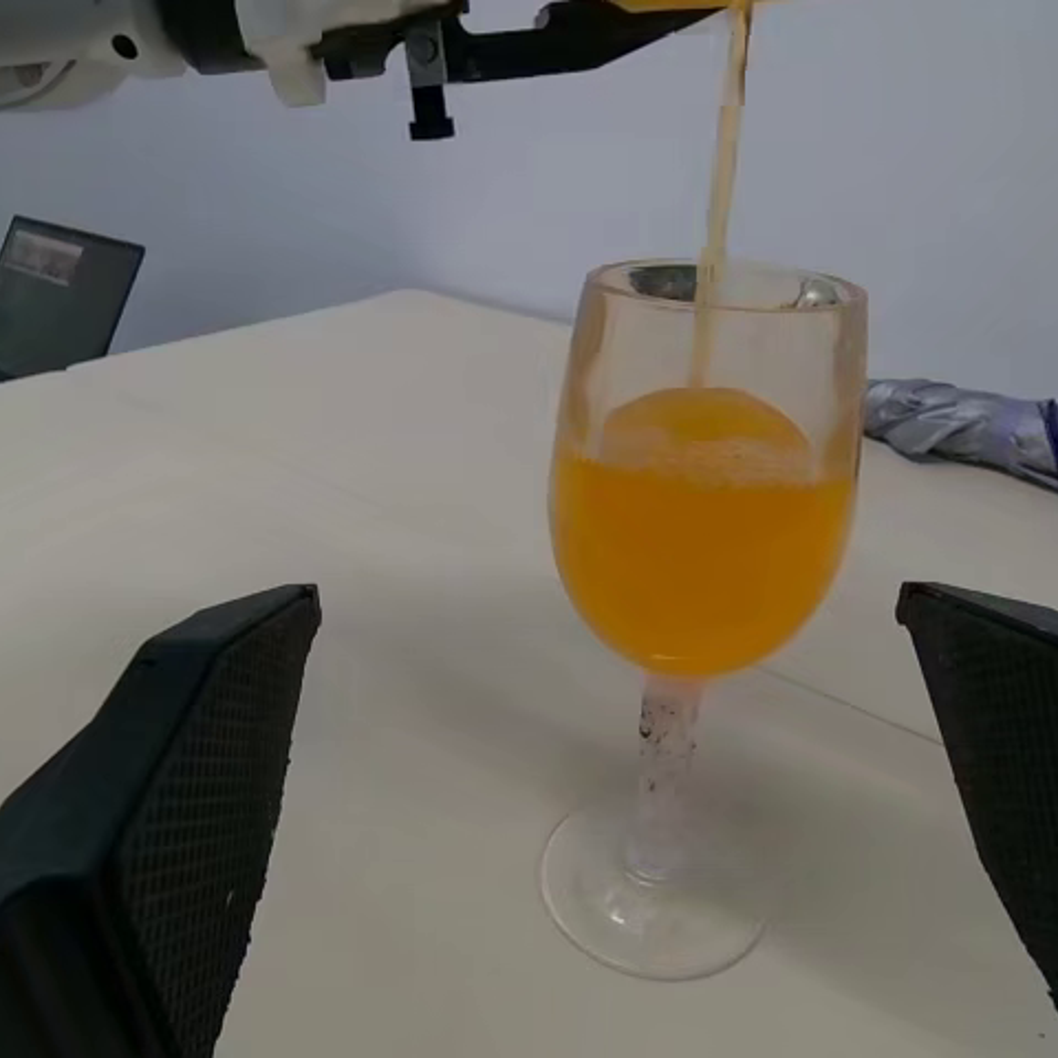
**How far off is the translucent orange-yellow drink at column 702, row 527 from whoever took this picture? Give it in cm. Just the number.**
18.2

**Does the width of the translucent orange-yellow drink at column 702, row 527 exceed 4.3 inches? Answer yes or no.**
no

